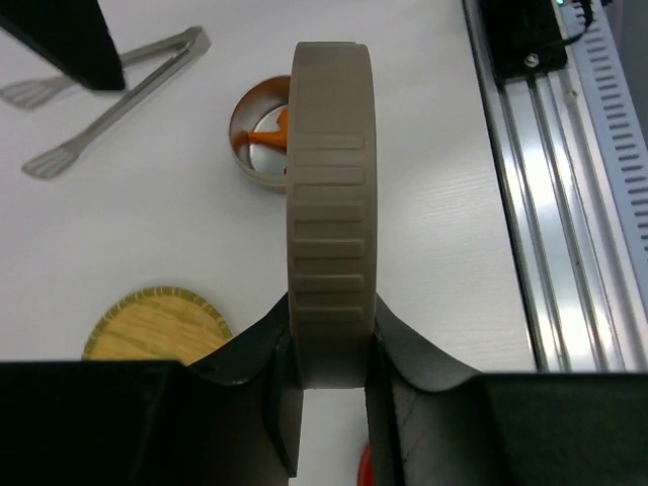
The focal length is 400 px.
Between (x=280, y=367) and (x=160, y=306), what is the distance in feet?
1.21

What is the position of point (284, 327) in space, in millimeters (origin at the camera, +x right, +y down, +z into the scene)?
(-11, 21, 101)

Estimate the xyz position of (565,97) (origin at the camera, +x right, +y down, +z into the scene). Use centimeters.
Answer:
(23.8, -14.7, 39.4)

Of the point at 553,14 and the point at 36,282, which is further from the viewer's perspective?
the point at 36,282

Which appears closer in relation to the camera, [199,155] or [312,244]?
[312,244]

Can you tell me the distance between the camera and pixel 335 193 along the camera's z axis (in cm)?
8.7

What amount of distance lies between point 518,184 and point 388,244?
0.14 meters

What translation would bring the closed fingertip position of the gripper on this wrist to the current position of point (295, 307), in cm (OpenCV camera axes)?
(-0.9, -0.4, -5.8)

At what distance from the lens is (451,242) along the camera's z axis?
1.273 feet

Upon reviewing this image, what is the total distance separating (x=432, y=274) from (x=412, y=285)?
0.072ft

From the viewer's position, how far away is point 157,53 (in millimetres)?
488

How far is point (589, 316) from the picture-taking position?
35.2cm

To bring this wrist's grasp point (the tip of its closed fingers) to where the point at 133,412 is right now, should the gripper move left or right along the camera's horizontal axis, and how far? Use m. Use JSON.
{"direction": "left", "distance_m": 0.017}

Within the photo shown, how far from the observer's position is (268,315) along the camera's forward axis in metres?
0.11

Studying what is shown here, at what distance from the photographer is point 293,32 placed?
1.548ft

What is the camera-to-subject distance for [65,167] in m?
0.49

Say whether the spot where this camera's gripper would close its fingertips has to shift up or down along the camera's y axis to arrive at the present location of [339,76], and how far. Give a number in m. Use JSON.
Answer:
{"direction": "up", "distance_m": 0.060}

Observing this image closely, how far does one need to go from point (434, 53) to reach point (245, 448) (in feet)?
1.51

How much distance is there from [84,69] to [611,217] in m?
0.42

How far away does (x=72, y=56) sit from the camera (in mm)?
127

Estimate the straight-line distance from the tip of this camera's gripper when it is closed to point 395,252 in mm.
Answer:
255

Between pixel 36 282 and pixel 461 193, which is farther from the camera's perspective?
pixel 36 282

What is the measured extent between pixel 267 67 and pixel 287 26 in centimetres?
5.8

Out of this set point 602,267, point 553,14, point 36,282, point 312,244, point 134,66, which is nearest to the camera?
point 312,244

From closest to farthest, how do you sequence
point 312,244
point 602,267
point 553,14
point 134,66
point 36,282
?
1. point 312,244
2. point 602,267
3. point 553,14
4. point 36,282
5. point 134,66

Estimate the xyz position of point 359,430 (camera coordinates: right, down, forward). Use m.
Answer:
(0.029, 0.175, 0.367)

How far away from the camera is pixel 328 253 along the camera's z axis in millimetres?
88
